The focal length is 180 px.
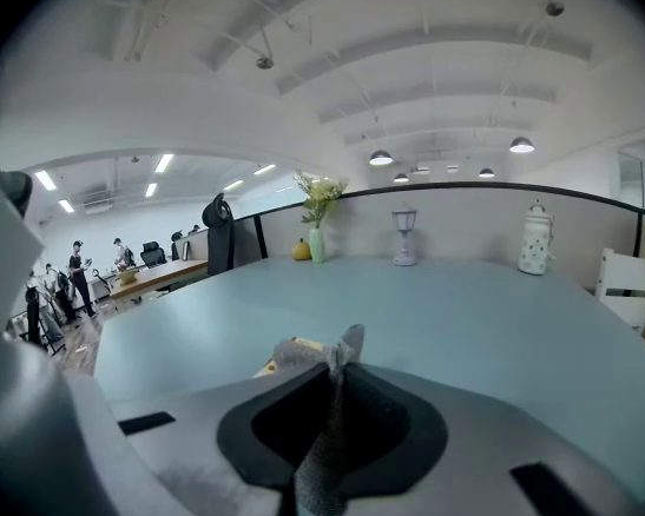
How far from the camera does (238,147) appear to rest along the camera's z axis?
7.841ft

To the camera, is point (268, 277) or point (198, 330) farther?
point (268, 277)

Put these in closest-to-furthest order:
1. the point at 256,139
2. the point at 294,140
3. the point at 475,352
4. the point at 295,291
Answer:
1. the point at 475,352
2. the point at 295,291
3. the point at 256,139
4. the point at 294,140

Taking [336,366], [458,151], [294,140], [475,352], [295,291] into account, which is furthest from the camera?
[458,151]

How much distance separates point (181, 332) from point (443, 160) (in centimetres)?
674.6

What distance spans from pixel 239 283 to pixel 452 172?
21.439 ft

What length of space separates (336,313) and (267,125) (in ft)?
11.678

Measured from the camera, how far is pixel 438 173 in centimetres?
478.2

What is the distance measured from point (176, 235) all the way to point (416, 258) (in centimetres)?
319.5

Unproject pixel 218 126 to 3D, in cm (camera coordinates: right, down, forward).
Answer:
(-148.2, -185.8, 206.1)

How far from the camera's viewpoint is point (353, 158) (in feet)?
17.610

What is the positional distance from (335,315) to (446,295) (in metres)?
0.214

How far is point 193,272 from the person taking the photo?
111.4 centimetres

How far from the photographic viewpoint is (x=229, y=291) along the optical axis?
47.1 cm

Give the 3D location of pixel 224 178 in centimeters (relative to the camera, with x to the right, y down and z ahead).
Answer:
(-283.6, -231.3, 468.5)

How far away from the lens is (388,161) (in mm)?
3488

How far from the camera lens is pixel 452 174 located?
455.7 cm

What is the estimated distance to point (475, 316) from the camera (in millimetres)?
202

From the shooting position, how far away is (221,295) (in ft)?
1.472

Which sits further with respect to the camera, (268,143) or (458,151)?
(458,151)

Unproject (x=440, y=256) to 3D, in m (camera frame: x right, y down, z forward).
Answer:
(0.400, -0.011, 0.530)

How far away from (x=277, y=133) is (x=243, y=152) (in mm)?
885

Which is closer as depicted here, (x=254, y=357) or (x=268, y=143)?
(x=254, y=357)
